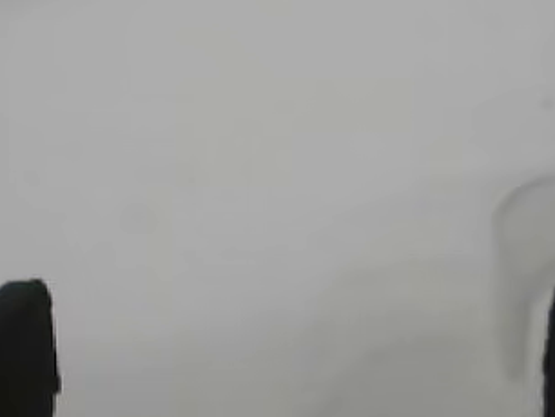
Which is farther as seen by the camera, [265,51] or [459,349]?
[265,51]

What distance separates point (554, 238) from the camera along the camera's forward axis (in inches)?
8.99

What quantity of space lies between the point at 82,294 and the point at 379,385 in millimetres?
84

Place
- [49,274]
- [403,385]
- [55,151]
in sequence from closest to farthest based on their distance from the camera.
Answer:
[403,385]
[49,274]
[55,151]

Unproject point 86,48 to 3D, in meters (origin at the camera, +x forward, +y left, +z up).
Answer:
(0.331, 0.068, 0.057)

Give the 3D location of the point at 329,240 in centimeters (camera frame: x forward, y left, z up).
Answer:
(24.3, -1.4, -0.8)

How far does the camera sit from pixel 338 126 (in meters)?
0.271

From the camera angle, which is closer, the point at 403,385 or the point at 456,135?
the point at 403,385

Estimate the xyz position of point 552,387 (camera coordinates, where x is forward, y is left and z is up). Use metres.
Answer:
(0.121, -0.035, -0.023)

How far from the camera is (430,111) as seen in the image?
0.267m

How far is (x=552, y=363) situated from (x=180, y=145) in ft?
0.583

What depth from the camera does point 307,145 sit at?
0.269m

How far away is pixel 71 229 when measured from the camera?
0.875ft

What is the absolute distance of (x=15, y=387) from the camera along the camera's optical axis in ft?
0.362

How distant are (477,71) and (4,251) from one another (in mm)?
146

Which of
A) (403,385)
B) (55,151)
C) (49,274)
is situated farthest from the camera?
(55,151)

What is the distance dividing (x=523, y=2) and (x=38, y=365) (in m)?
0.223

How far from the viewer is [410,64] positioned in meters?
0.285

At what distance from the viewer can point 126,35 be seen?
33.2 centimetres

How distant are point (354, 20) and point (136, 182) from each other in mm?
93

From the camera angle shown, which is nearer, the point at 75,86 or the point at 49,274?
the point at 49,274

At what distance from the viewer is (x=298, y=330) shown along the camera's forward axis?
226mm

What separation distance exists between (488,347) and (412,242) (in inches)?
1.42
